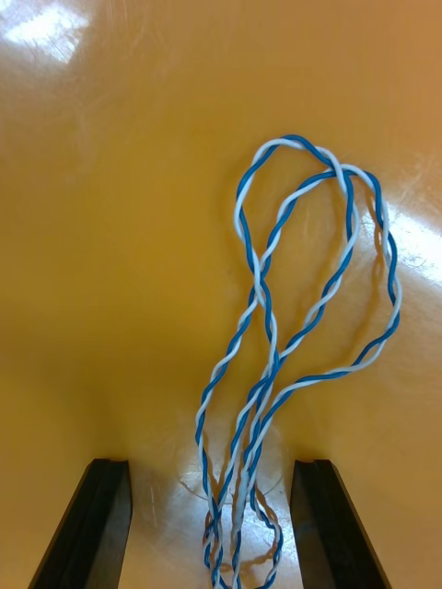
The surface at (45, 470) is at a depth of 0.103m.
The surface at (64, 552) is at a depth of 0.072m.
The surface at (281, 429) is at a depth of 0.097m.
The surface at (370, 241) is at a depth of 0.082m.
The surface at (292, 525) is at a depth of 0.099m.
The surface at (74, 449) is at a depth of 0.101m.
